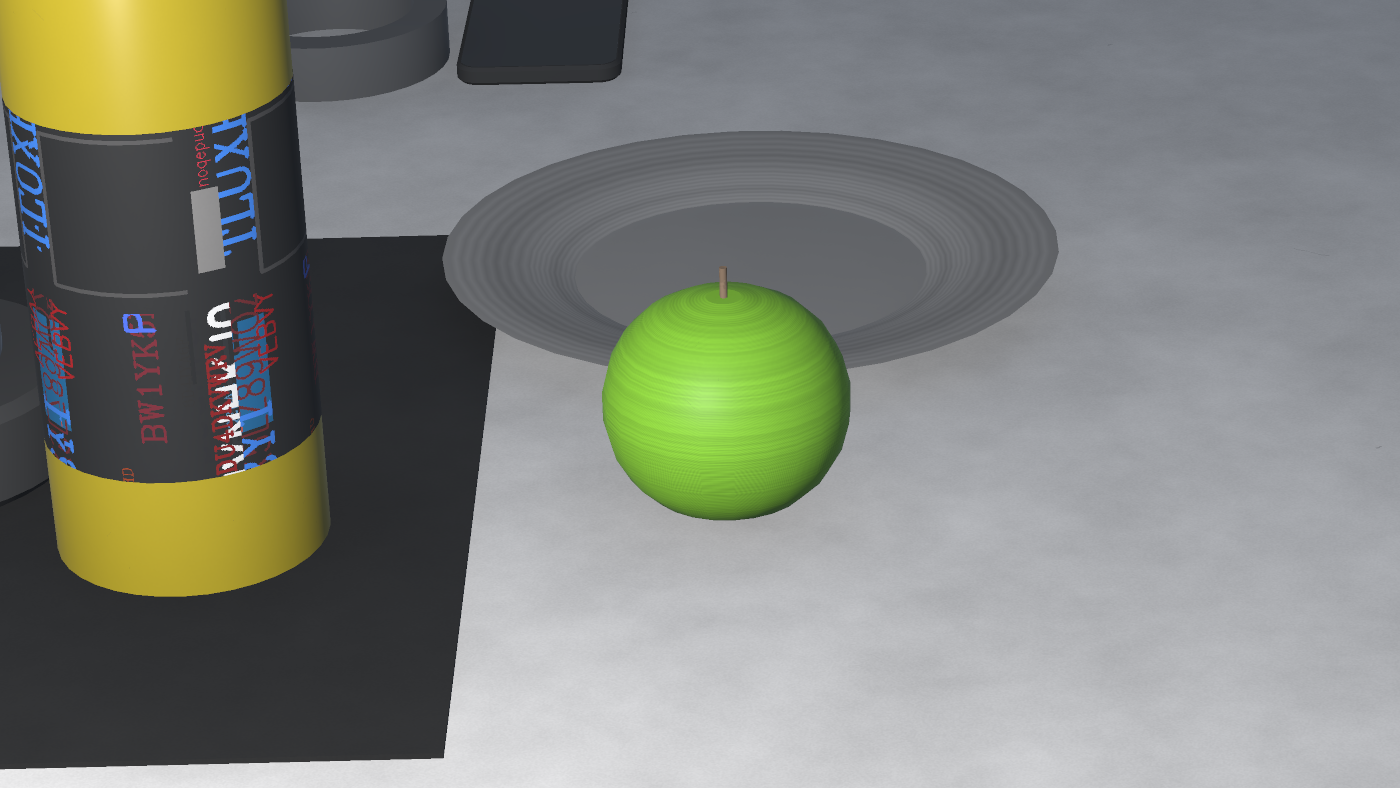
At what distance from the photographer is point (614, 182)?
53.35 inches

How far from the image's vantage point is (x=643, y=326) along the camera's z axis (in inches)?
43.55

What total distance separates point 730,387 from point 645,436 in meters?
0.033

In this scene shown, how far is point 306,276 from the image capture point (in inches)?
42.68

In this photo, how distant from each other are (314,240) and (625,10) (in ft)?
0.871

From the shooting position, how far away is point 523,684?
103.8cm

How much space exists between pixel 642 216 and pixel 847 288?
10.4cm

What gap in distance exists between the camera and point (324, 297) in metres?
1.292

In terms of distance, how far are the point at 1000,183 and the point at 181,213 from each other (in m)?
0.404

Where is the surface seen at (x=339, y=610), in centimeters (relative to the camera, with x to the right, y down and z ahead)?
(-11.2, 6.7, 107.8)

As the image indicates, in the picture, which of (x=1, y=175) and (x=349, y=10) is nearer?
(x=1, y=175)

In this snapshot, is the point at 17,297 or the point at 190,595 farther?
the point at 17,297

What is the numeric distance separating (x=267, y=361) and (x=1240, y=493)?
1.046 ft

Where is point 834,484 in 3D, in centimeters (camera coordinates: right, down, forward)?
(4.4, 3.0, 114.9)

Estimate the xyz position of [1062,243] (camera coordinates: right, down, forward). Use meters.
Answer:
(0.138, -0.057, 1.322)

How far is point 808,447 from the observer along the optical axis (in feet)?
3.597

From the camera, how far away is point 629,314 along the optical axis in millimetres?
1261

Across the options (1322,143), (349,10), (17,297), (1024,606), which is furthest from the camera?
(349,10)

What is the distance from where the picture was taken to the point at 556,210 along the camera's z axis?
1.332 m

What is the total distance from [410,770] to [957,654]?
6.72 inches

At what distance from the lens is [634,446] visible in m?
1.100

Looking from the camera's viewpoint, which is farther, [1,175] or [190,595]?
[1,175]

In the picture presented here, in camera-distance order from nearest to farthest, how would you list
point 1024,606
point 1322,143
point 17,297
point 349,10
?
point 1024,606 → point 17,297 → point 1322,143 → point 349,10
